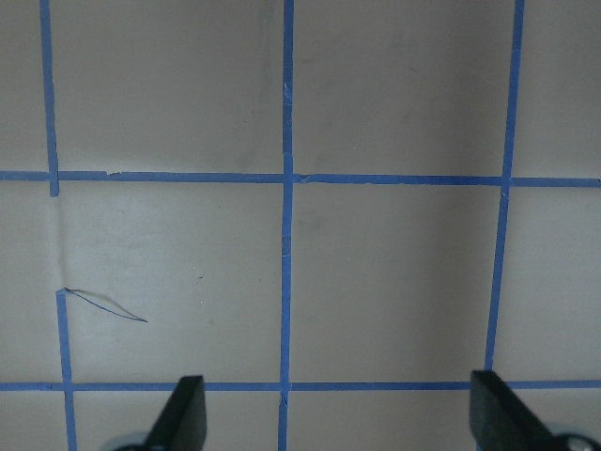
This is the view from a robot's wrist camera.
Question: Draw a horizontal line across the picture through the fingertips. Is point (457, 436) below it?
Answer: yes

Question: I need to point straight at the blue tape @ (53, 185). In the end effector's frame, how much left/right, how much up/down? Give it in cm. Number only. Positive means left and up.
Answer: +27.5, +6.6

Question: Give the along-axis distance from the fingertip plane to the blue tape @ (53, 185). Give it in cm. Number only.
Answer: 30.6

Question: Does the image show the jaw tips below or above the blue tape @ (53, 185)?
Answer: below

